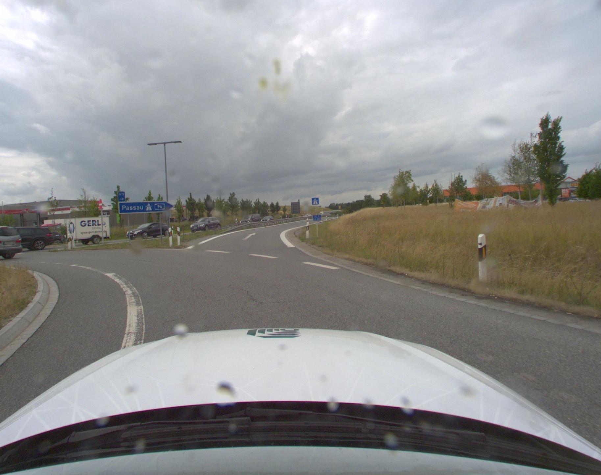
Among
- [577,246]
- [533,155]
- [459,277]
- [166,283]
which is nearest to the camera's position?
[459,277]

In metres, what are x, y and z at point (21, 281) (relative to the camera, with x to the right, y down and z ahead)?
(-6.32, 0.99, 6.70)

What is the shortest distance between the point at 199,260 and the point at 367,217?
20.1m

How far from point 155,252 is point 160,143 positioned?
455 inches

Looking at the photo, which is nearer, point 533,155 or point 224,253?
point 224,253

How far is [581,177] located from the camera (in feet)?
148

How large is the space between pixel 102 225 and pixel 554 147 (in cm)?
3073

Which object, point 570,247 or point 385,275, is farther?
point 570,247

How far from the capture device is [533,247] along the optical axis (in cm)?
917

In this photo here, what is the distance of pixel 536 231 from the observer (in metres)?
9.77

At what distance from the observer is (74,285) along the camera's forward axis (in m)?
7.06

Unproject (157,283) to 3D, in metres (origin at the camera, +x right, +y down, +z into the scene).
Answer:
(-3.33, 1.05, 7.13)

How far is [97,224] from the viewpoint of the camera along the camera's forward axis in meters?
23.5

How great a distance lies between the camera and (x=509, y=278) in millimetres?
6265

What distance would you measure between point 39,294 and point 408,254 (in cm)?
882

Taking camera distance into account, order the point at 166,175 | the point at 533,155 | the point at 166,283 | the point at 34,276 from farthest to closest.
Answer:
the point at 533,155, the point at 166,175, the point at 34,276, the point at 166,283

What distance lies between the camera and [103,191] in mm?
18648

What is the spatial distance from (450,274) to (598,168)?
144ft

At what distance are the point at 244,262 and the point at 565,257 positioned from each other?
7.98 meters

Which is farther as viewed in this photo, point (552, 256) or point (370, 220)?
point (370, 220)

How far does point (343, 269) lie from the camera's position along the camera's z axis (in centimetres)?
837

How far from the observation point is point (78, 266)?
9.98 meters

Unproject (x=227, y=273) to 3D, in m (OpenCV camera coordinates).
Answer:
(-1.94, 0.91, 8.18)
